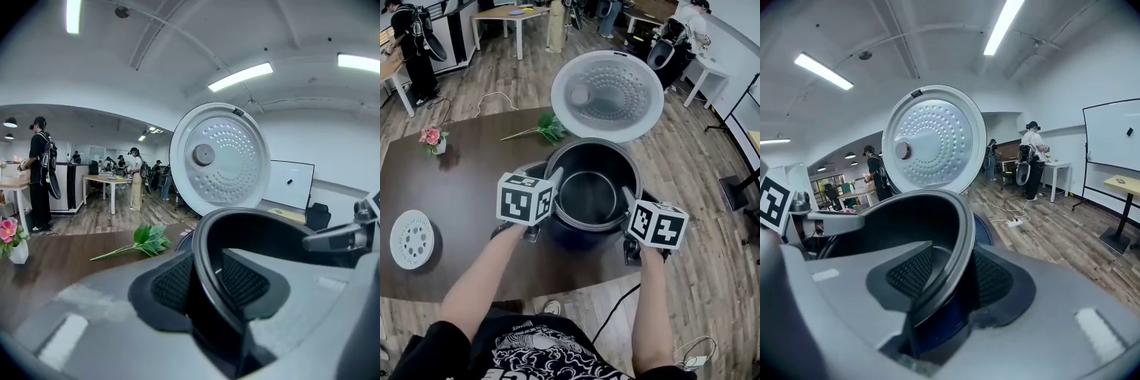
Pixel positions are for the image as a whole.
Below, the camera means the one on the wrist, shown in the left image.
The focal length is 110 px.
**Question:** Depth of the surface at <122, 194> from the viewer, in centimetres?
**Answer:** 391.9 cm

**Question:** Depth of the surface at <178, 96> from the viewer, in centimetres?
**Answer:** 255.3 cm

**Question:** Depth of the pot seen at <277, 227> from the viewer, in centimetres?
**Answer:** 17.2 cm

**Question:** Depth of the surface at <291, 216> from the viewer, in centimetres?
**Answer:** 131.1 cm

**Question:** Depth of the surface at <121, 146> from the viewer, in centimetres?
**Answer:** 490.8 cm

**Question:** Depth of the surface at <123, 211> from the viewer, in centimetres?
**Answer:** 252.7 cm

